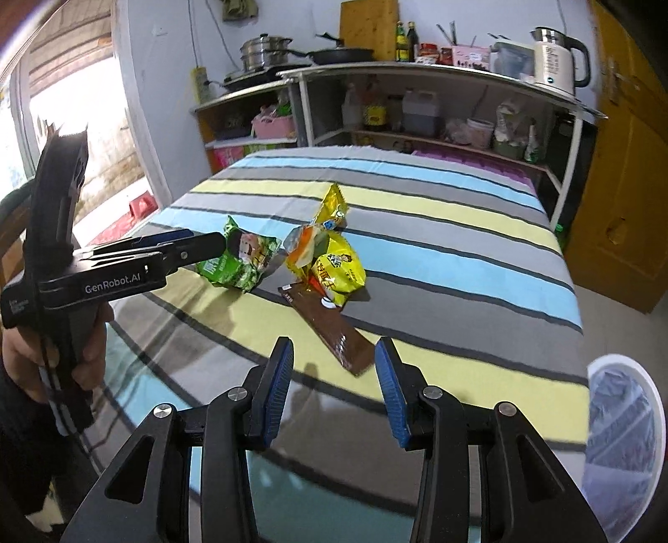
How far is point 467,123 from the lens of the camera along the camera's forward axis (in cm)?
82.2

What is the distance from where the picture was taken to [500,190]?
0.304m

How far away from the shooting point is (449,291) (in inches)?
7.31

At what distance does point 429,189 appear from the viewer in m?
0.309

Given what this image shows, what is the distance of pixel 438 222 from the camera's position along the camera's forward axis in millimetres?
254

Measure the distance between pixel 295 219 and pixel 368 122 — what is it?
40.52 inches

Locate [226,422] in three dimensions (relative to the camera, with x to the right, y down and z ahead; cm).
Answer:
(-3.1, 4.2, 6.3)

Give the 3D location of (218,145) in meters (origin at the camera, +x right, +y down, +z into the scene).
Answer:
(-0.622, -0.742, 1.166)

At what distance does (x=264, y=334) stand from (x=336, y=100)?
122.5 centimetres

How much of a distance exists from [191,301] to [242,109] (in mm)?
1321

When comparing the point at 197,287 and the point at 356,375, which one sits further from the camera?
the point at 197,287

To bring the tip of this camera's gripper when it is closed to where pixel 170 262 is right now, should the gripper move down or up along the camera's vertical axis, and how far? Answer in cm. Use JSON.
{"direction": "up", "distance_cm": 4.8}

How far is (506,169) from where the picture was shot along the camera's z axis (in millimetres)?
843

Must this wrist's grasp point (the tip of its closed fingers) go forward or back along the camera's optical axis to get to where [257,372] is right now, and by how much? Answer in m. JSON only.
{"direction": "back", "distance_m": 0.037}

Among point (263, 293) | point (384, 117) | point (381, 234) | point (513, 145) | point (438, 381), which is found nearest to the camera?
point (438, 381)

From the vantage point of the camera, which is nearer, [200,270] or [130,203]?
[200,270]

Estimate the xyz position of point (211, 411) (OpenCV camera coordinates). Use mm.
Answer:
(-38, 41, 67)

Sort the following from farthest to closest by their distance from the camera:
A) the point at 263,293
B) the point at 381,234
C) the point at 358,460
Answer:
the point at 381,234
the point at 263,293
the point at 358,460

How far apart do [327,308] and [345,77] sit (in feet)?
4.027

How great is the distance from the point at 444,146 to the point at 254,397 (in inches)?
47.01

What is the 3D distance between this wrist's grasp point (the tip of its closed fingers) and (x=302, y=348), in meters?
0.043

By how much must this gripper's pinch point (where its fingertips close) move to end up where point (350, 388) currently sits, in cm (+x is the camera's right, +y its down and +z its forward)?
(1.0, 2.7, 1.3)

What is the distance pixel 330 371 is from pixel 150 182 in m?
1.543

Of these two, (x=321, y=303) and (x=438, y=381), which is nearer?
(x=438, y=381)

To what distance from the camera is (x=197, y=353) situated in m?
0.167

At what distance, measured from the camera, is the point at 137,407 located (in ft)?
0.434

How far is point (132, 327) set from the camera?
0.188m
